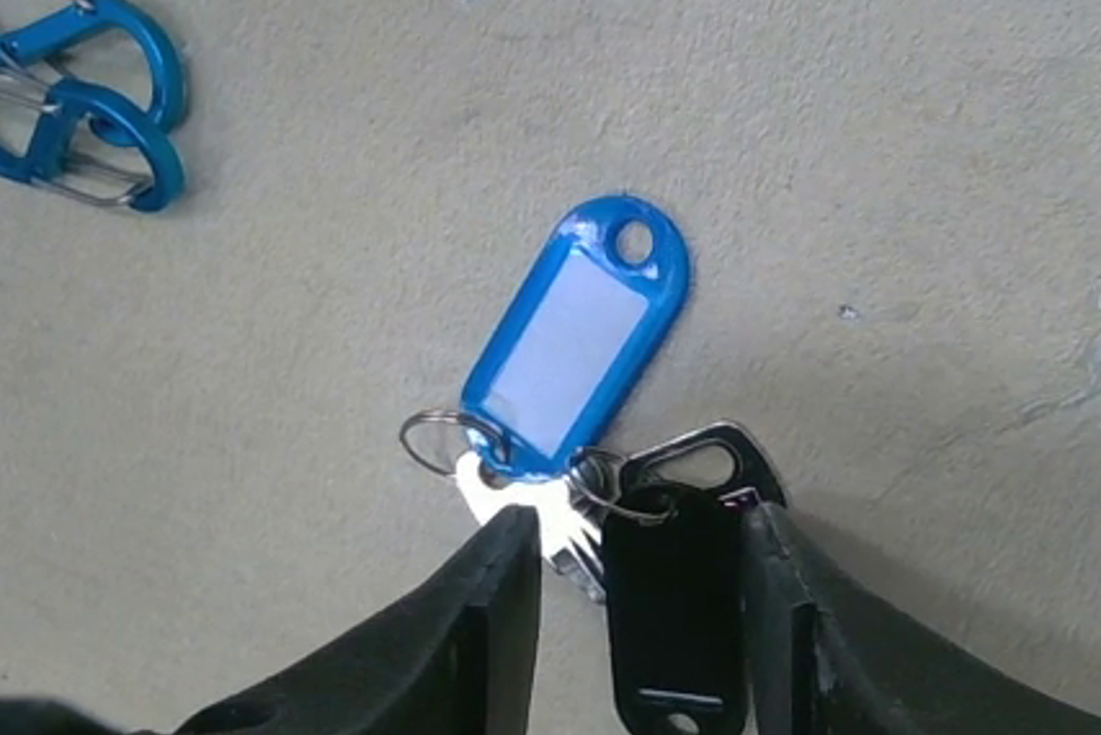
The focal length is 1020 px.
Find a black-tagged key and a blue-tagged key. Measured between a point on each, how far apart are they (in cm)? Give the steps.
Black-tagged key: at (674, 571), depth ≈ 15.6 cm
Blue-tagged key: at (599, 300), depth ≈ 15.1 cm
Offset across the image ≈ 4.2 cm
Depth offset = 15.6 - 15.1 = 0.5 cm
Total distance = √(offset across the image² + depth offset²) = √(4.2² + 0.5²) = 4.2 cm
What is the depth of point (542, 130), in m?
0.150
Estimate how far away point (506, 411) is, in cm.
16.0
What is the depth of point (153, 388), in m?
0.186
